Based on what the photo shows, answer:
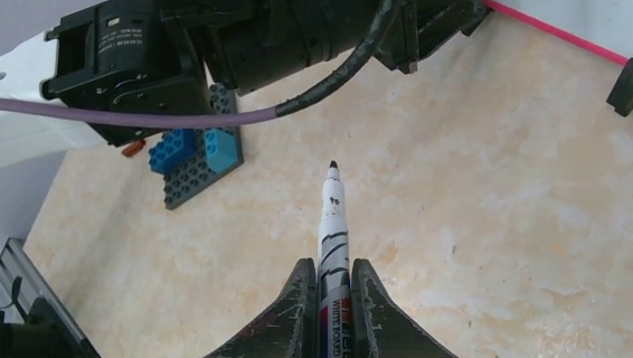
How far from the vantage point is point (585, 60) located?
341 mm

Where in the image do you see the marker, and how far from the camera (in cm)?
[333,217], 15.2 cm

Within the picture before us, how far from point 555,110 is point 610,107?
0.119 ft

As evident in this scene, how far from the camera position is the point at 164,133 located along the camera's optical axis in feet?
2.12

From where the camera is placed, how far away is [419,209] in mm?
389

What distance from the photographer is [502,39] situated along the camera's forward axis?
390 mm

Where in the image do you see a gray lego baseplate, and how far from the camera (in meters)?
(196,161), 0.588 meters

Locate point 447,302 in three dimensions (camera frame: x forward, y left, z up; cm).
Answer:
(34.9, -9.8, -9.2)

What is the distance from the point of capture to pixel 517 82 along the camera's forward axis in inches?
14.54

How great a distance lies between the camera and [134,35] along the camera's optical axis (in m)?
0.29

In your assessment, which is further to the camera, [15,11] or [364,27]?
[15,11]

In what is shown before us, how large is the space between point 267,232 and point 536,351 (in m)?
0.28

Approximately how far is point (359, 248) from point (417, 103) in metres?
0.14

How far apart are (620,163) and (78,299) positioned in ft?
2.21

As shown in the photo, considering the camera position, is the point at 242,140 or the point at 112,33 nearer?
the point at 112,33

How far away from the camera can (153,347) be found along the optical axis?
54.9 cm

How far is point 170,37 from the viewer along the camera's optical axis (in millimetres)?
276

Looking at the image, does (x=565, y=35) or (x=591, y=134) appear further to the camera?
(x=565, y=35)

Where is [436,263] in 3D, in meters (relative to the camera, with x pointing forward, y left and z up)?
(0.365, -0.093, -0.065)
